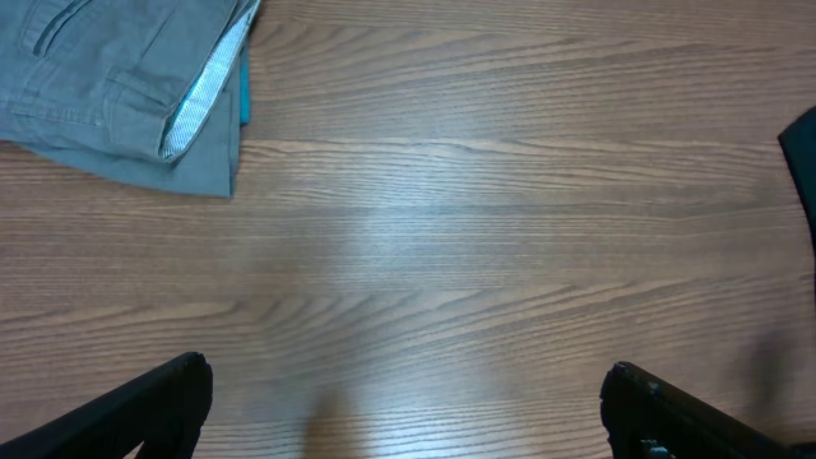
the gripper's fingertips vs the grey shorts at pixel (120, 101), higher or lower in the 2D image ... lower
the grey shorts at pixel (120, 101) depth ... 32.1 cm
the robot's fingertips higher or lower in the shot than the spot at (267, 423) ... higher
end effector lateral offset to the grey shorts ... left: 22.6 cm
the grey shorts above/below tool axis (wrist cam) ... up: 2.2 cm
